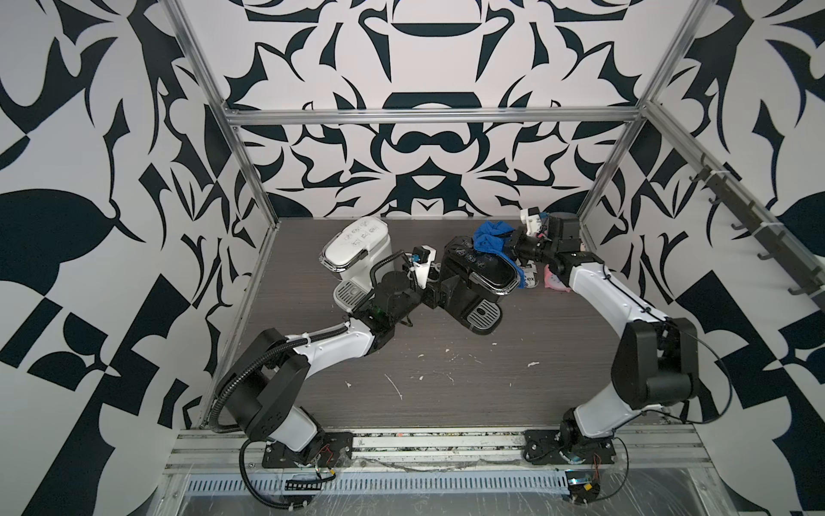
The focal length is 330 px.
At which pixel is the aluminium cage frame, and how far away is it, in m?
(640, 114), 0.920 m
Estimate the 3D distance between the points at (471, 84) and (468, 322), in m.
0.660
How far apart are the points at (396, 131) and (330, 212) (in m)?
0.422
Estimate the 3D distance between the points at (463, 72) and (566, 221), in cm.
49.0
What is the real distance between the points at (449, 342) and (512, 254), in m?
0.312
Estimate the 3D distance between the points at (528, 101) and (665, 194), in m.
0.443
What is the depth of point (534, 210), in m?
0.838
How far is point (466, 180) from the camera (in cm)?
113.9
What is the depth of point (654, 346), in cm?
45.8
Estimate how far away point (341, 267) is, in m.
0.813
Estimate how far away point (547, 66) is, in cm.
84.9
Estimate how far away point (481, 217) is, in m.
1.266
